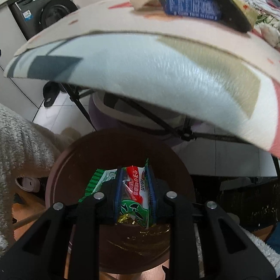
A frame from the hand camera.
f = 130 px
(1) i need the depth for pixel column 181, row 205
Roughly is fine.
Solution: 7 cm
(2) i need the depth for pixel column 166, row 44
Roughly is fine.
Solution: 8 cm
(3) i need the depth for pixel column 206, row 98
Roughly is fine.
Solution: 6 cm
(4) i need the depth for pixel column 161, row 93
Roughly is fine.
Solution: 7 cm
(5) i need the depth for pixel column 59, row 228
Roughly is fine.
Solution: 5 cm
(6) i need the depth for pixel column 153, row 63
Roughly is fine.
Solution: 7 cm
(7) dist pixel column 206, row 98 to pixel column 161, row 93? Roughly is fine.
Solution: 3 cm
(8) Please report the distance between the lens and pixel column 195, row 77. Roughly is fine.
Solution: 7 cm
